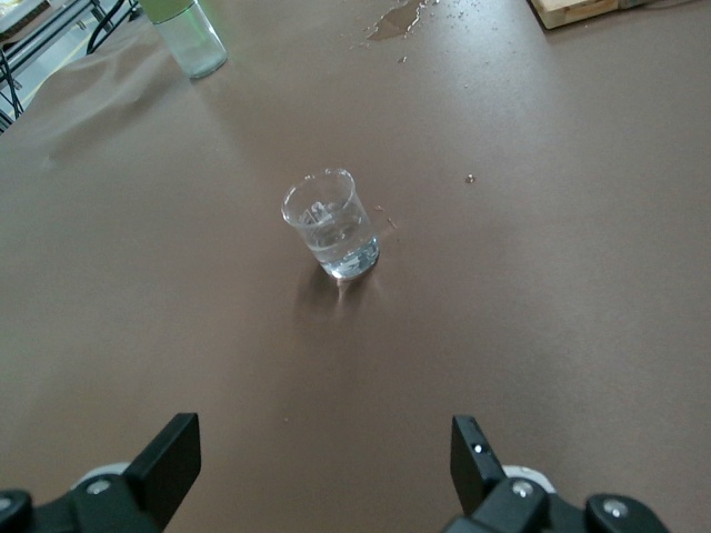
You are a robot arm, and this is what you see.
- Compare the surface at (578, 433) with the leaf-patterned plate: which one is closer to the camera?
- There isn't a leaf-patterned plate in this view.
- Guess how far the tumbler is from the lens.
- 274 mm
- the surface at (422, 151) vs the surface at (514, 278), which is further away
- the surface at (422, 151)
- What depth would a depth sensor at the camera report for the surface at (461, 418)?
- 146 mm
